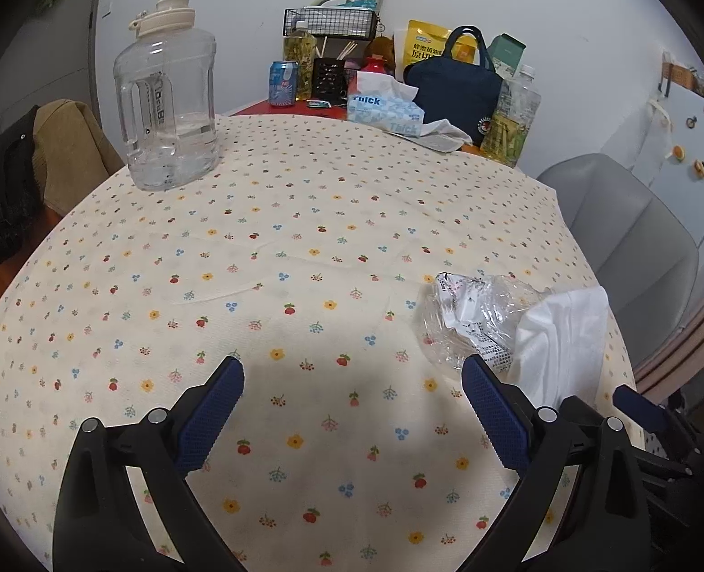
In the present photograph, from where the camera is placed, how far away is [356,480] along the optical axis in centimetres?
10.8

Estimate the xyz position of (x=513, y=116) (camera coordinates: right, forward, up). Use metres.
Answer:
(0.313, 0.396, 0.325)

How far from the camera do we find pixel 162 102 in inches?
7.20

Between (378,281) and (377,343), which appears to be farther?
(378,281)

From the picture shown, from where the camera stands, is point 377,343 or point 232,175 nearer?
point 377,343

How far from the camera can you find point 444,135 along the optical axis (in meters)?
0.507

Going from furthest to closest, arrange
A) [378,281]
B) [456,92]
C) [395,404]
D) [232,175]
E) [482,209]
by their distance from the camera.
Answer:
[456,92] > [482,209] > [232,175] > [378,281] > [395,404]

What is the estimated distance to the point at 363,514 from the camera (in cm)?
9.7

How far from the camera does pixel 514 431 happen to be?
2.53 inches

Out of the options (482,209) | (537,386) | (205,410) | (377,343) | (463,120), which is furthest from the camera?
(463,120)

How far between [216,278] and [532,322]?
200 mm

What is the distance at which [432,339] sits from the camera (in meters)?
0.169

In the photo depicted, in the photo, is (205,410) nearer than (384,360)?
Yes

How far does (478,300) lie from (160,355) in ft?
0.647

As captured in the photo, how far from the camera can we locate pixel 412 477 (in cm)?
11.2

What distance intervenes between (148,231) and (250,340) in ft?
0.508

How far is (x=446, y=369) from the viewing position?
0.156 meters

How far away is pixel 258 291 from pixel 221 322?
1.29 inches

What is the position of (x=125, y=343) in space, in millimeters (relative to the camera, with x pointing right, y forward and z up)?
(-142, 129, -37)

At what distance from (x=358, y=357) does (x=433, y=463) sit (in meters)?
0.074

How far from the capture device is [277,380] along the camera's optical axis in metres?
0.138

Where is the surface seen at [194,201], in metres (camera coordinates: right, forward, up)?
(-0.155, 0.234, 0.083)

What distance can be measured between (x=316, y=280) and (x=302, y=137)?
11.58 inches
